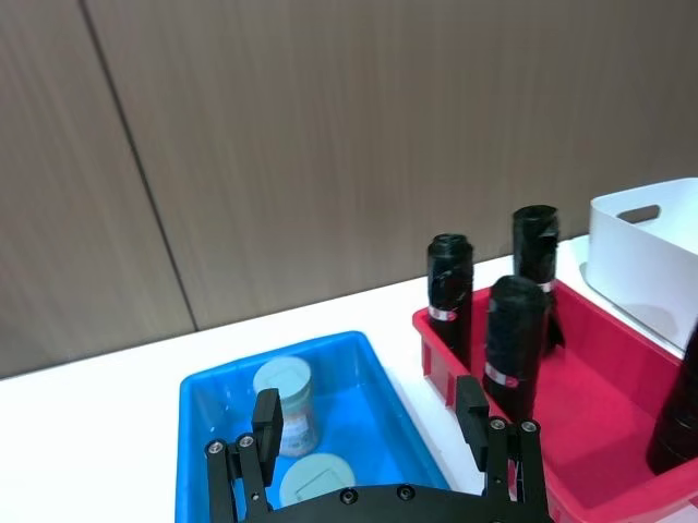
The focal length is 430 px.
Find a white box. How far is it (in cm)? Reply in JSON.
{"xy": [644, 262], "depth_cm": 47.4}
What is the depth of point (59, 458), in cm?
40.6
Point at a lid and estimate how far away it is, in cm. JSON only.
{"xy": [316, 474], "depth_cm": 27.6}
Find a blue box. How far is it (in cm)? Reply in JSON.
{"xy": [364, 424], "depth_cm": 40.5}
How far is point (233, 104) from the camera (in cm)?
45.8
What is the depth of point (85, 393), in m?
0.480
